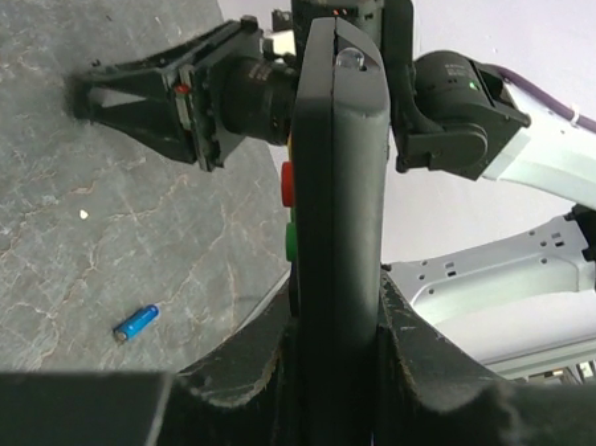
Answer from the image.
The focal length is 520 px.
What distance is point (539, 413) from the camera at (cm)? 3.4 cm
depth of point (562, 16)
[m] 0.702 m
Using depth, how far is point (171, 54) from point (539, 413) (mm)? 390 mm
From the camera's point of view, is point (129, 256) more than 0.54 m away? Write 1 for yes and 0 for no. 0
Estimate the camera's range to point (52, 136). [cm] 35.4 cm
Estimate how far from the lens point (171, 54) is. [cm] 38.4 cm
